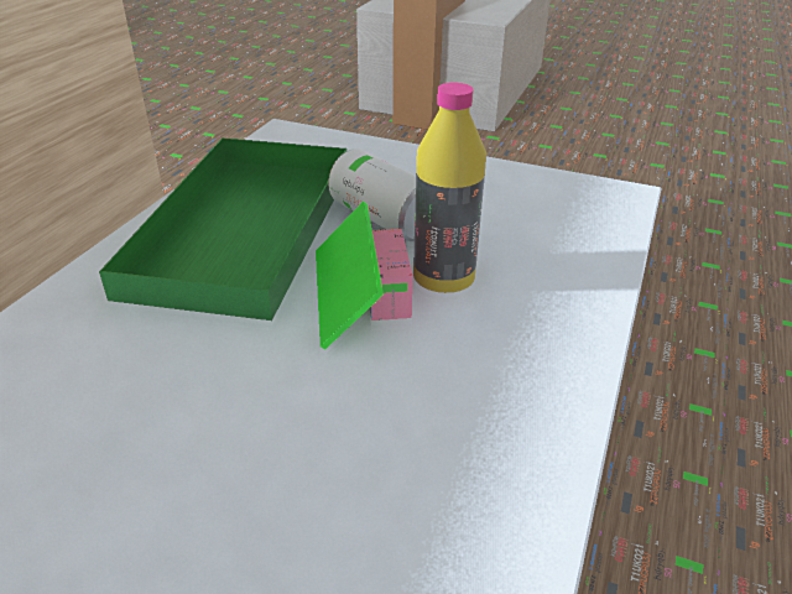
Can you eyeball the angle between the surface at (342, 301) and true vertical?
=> 42°
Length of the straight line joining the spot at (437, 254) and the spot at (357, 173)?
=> 160 millimetres
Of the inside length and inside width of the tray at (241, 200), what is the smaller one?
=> 160 millimetres
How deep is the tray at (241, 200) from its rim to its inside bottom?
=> 32 millimetres
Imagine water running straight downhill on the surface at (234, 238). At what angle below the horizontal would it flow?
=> 0°
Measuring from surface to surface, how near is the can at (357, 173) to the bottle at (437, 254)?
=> 29 millimetres
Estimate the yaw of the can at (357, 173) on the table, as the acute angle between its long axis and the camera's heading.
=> 44°
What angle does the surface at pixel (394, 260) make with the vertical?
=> 90°
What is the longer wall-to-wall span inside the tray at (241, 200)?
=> 302 millimetres
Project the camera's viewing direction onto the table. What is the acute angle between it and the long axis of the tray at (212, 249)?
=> 10°
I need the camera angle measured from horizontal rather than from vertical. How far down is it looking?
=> 37°
